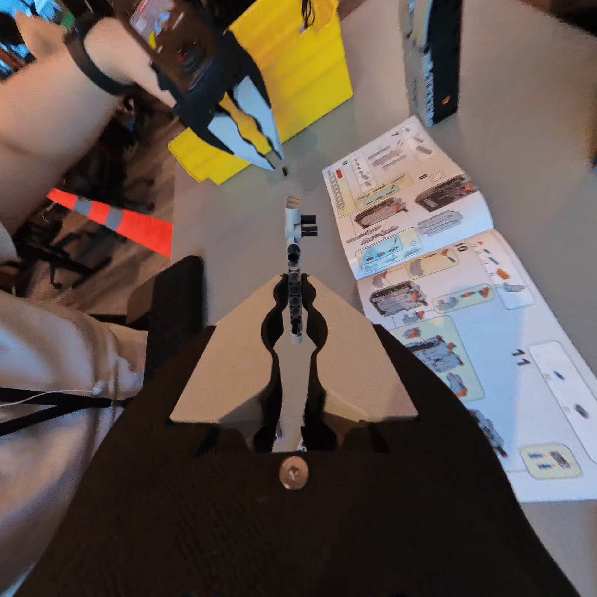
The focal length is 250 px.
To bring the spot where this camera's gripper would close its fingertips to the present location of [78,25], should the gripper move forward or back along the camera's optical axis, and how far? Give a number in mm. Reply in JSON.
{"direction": "forward", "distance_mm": 96}

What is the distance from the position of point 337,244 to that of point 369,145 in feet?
0.464

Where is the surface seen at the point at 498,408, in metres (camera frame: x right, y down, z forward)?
(0.140, 0.077, 0.175)

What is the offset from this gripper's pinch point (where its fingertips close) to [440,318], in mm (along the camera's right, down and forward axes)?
(120, 30, 55)

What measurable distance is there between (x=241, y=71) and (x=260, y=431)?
0.360 meters

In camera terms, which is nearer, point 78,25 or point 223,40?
point 223,40

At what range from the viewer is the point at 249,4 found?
1426 millimetres

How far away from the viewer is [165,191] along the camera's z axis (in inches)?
88.25

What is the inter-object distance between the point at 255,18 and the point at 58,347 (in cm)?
58.9

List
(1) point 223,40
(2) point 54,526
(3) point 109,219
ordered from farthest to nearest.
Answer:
(3) point 109,219, (2) point 54,526, (1) point 223,40

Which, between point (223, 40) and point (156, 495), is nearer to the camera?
point (156, 495)

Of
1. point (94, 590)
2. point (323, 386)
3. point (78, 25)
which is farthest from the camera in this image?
point (78, 25)

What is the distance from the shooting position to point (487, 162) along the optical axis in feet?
0.786

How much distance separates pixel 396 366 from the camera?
78 millimetres

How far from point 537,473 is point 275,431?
0.638 feet

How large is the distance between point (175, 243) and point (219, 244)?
125mm

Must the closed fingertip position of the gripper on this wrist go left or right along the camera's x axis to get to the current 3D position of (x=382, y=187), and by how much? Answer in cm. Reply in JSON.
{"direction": "right", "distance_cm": 9.5}

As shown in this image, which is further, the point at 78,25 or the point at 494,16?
the point at 494,16

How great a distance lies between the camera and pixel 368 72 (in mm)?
369

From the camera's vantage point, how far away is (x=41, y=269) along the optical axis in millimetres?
3132

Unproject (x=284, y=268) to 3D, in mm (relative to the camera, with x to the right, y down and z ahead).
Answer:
(-18, -38, 318)

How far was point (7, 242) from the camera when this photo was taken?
34.9 cm

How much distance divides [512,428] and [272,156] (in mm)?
438

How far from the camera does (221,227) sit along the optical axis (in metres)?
0.414

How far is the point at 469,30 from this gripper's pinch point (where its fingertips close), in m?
0.407

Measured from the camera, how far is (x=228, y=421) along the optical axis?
6.4 centimetres

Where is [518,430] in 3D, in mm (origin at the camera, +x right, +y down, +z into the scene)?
(146, 88, 167)
